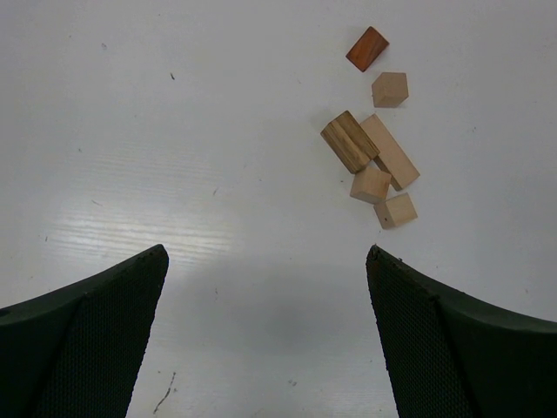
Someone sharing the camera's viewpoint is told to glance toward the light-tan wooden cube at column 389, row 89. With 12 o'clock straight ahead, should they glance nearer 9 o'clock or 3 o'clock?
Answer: 3 o'clock
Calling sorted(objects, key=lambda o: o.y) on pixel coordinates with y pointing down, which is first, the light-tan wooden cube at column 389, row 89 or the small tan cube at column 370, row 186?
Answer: The light-tan wooden cube
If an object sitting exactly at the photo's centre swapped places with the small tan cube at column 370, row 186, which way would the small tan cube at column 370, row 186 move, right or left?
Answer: Left
